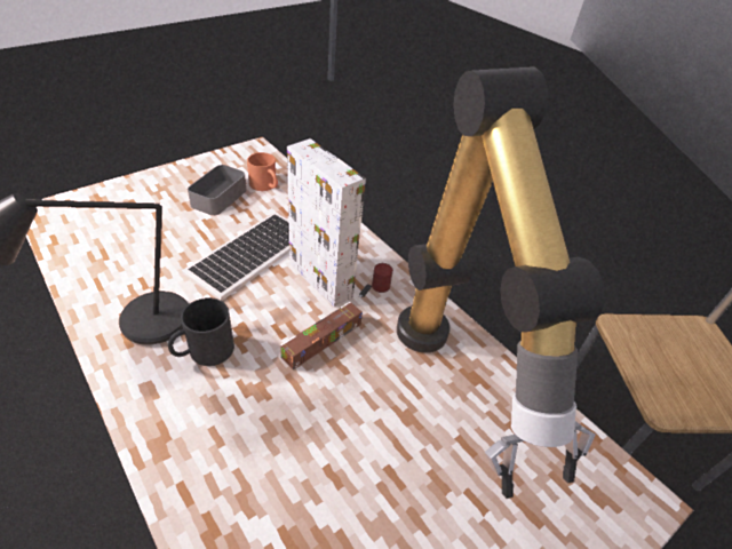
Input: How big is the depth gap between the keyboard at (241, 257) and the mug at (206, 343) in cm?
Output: 25.2
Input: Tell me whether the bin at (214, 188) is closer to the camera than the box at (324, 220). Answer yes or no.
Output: no
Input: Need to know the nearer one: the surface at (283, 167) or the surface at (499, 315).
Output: surface at (283, 167)
